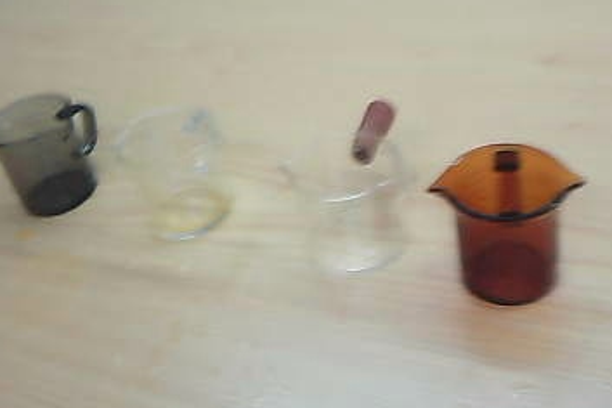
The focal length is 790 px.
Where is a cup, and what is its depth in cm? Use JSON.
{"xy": [35, 139], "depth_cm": 49.3}
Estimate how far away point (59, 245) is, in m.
0.50
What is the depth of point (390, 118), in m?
0.47
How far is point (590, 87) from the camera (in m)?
0.53
